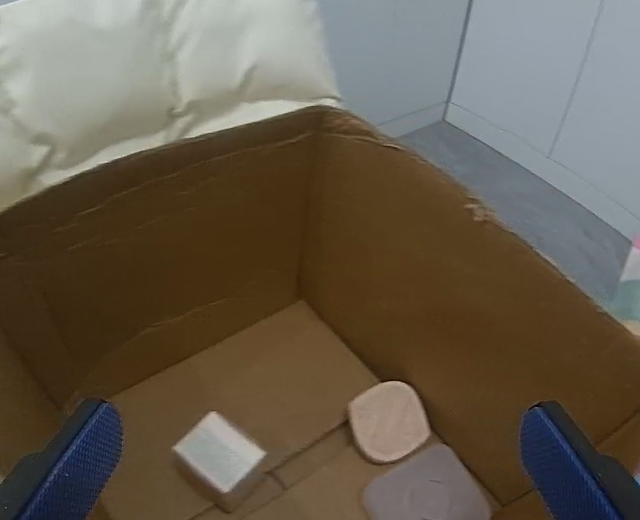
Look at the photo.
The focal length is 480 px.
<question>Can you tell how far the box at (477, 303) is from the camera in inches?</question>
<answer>11.6 inches</answer>
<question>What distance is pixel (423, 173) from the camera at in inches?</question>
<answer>11.4 inches</answer>
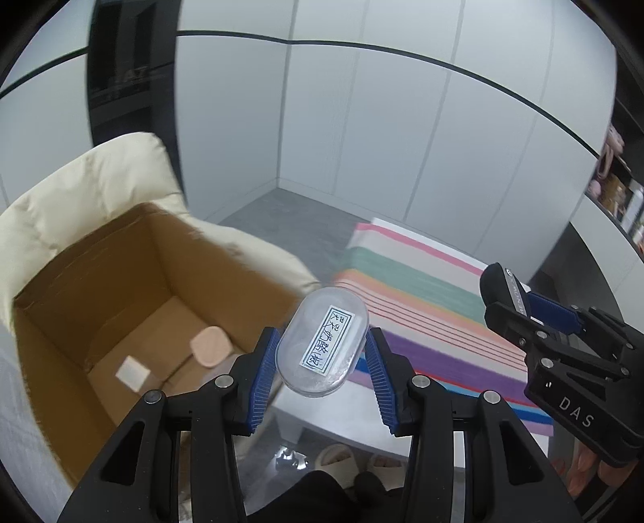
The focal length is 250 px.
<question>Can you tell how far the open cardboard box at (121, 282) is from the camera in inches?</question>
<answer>12.3 inches</answer>
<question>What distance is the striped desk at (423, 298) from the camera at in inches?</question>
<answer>18.7 inches</answer>
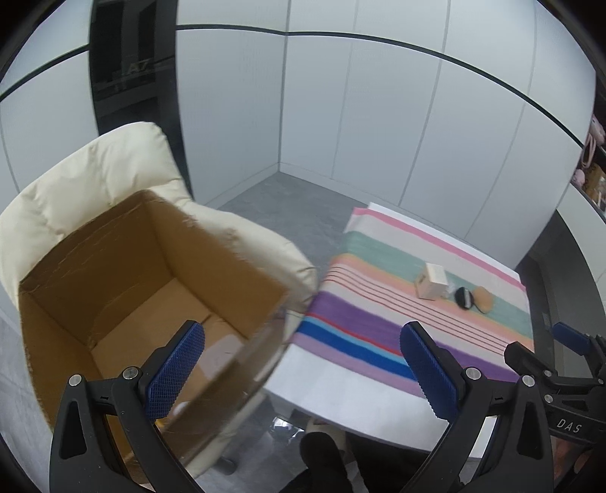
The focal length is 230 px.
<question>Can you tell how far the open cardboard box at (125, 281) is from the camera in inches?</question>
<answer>13.3 inches</answer>
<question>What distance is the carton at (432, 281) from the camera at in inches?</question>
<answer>14.8 inches</answer>
